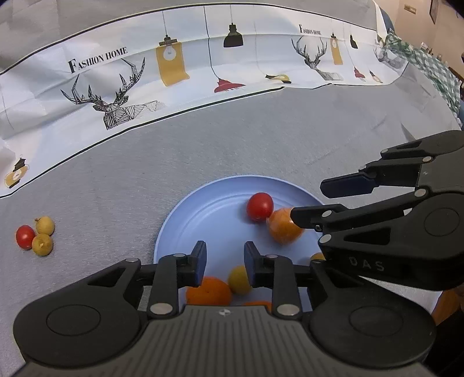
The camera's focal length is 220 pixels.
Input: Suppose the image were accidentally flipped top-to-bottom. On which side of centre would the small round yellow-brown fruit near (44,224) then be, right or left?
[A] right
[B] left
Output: [B] left
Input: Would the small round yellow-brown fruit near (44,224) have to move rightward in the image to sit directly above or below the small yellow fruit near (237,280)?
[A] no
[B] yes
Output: [B] yes
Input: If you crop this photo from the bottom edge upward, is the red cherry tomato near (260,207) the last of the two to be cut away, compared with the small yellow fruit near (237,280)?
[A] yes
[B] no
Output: [A] yes
